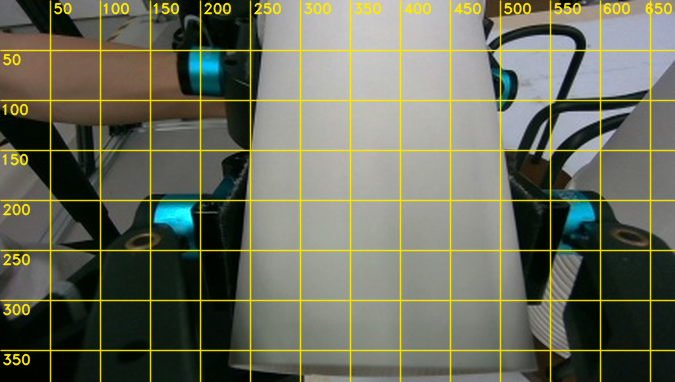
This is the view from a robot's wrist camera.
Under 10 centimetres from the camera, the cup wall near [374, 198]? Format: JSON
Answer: {"result": true}
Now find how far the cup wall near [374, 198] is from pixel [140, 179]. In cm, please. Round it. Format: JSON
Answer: {"result_cm": 147}
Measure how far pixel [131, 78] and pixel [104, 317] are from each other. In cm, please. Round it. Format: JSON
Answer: {"result_cm": 32}
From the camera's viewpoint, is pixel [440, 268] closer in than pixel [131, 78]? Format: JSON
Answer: {"result": true}
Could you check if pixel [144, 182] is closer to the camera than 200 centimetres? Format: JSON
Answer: {"result": true}
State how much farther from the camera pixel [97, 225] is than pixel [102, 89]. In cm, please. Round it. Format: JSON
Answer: {"result_cm": 27}
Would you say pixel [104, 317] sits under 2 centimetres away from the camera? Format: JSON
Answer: {"result": false}
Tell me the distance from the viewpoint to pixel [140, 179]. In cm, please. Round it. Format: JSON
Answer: {"result_cm": 133}
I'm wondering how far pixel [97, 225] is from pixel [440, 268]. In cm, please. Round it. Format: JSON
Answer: {"result_cm": 67}
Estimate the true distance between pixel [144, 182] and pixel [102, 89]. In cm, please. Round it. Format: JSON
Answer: {"result_cm": 113}
